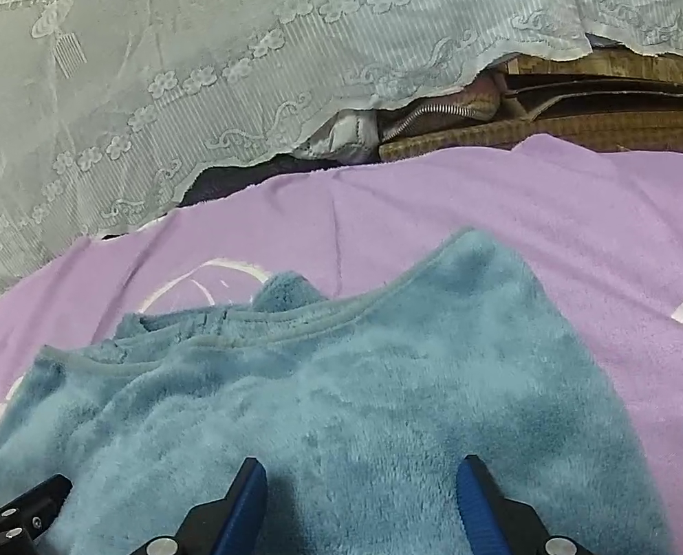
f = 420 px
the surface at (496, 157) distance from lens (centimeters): 30
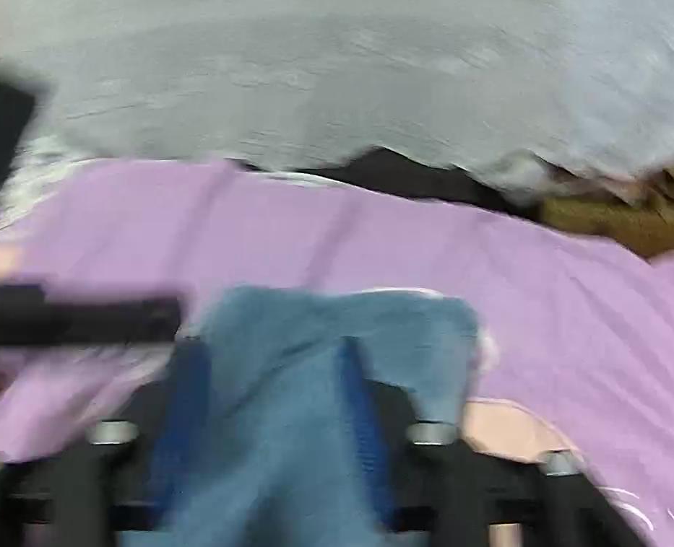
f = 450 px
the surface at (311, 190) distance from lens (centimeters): 54
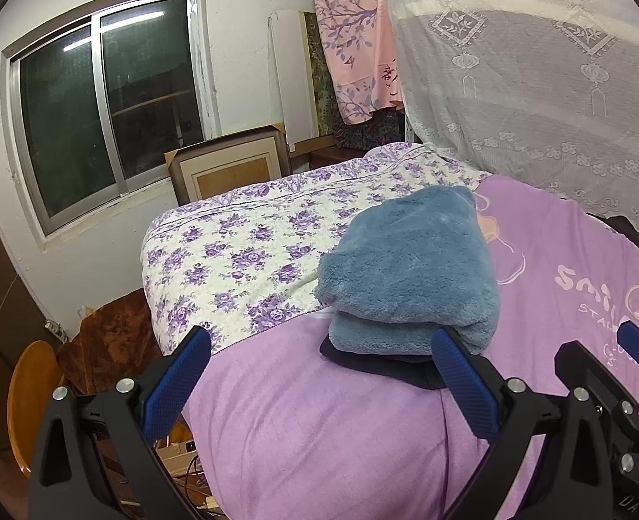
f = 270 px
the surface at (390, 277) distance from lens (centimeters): 24
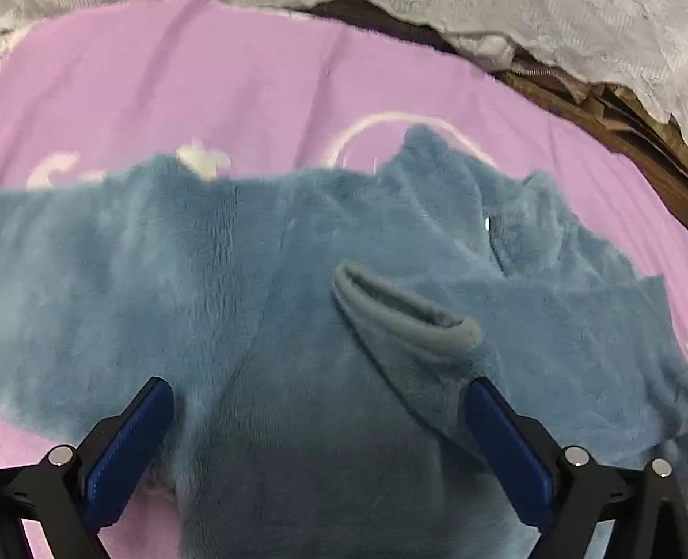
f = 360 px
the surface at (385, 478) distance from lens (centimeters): 12
